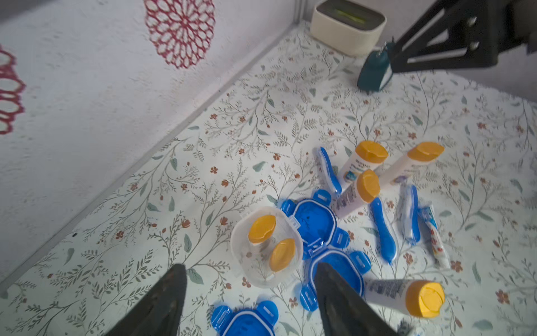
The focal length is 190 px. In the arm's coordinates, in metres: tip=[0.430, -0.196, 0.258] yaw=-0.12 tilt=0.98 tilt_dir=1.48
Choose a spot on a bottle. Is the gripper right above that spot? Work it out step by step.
Bottle: pixel (416, 298)
Spot straight below the gripper: (264, 277)
Gap right in the image ≈ 0.167 m
Gap up in the image ≈ -0.020 m
Image right, in the arm's axes = (cos(yaw), sin(yaw)) = (cos(-0.12), sin(-0.12)) = (0.993, -0.120)
Image up, in the arm's axes = (-sin(yaw), cos(yaw)) = (0.120, 0.993)
Move = gap right × image right + gap up × image up = 0.167 × (0.993, -0.120) + (-0.020) × (0.120, 0.993) = (0.163, -0.040) m
Goal = tip + move = (0.430, -0.196) + (0.163, -0.040) = (0.593, -0.236) m
Distance to move = √(0.163² + (-0.040)²) = 0.168 m
Lined up (within 0.02 m)? 0.168 ≥ 0.02, so no
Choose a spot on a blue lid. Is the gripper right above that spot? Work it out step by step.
Blue lid: pixel (247, 322)
Spot straight below the gripper: (264, 277)
Gap right in the image ≈ -0.028 m
Gap up in the image ≈ -0.057 m
Image right, in the arm's axes = (cos(yaw), sin(yaw)) = (cos(-0.12), sin(-0.12)) = (0.993, -0.120)
Image up, in the arm's axes = (-sin(yaw), cos(yaw)) = (0.120, 0.993)
Move = gap right × image right + gap up × image up = -0.028 × (0.993, -0.120) + (-0.057) × (0.120, 0.993) = (-0.035, -0.053) m
Goal = tip + move = (0.430, -0.196) + (-0.035, -0.053) = (0.395, -0.249) m
Distance to move = √((-0.035)² + (-0.053)²) = 0.064 m
Lined up (within 0.02 m)? 0.064 ≥ 0.02, so no
